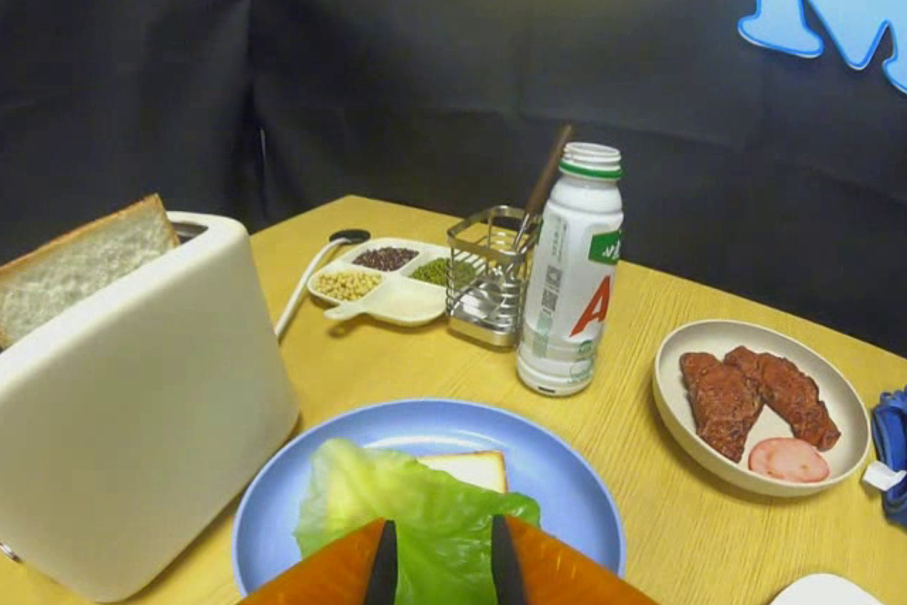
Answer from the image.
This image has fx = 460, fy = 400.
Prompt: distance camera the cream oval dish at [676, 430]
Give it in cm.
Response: Approximately 29.1 centimetres.

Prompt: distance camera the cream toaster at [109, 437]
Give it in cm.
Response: Approximately 16.9 centimetres.

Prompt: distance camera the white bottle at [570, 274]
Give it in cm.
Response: Approximately 29.5 centimetres.

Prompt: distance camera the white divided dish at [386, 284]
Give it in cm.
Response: Approximately 48.6 centimetres.

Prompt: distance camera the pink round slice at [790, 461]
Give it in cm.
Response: Approximately 26.3 centimetres.

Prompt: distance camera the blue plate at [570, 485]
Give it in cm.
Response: Approximately 25.9 centimetres.

